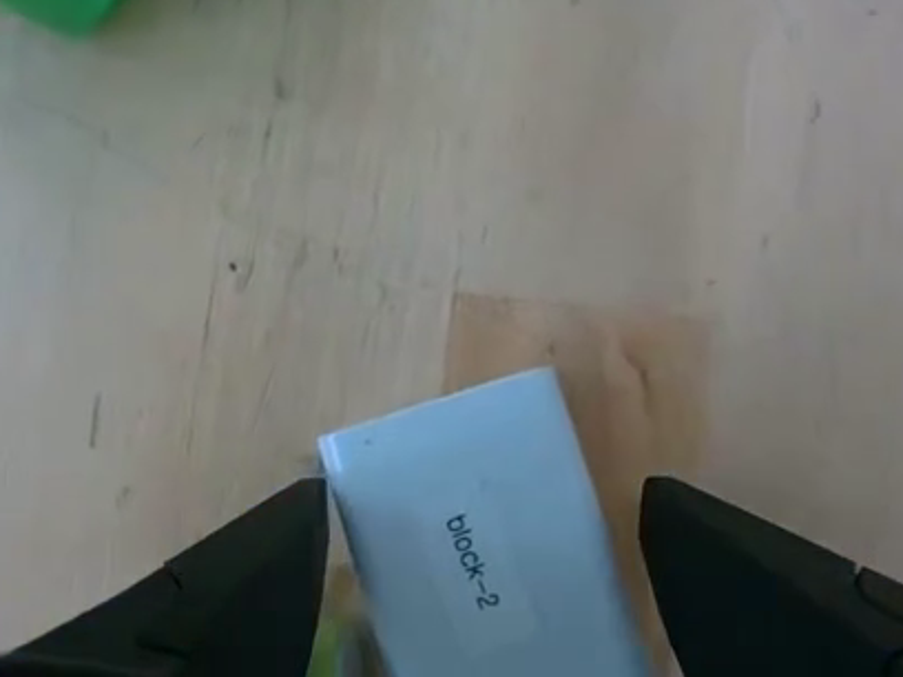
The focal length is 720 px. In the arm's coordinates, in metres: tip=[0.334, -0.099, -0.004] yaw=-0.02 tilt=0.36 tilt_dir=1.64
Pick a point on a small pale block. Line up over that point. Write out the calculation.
Small pale block: pixel (490, 554)
Spot straight below the gripper: (491, 503)
Gap right in the picture ≈ -0.001 m
Gap up in the picture ≈ -0.005 m
Picture right, in the arm's axes = (cos(yaw), sin(yaw)) = (cos(-0.02), sin(-0.02)) = (1.000, -0.020)
Picture up, in the arm's axes = (-sin(yaw), cos(yaw)) = (0.020, 1.000)
Move = gap right · picture right + gap up · picture up = -0.001 · (1.000, -0.020) + (-0.005) · (0.020, 1.000) = (-0.001, -0.005) m
New position = tip + move = (0.334, -0.099) + (-0.001, -0.005) = (0.333, -0.104) m
Distance to move = √((-0.001)² + (-0.005)²) = 0.005 m
Lined up before the move (within 0.02 m)? 0.005 < 0.02, so yes
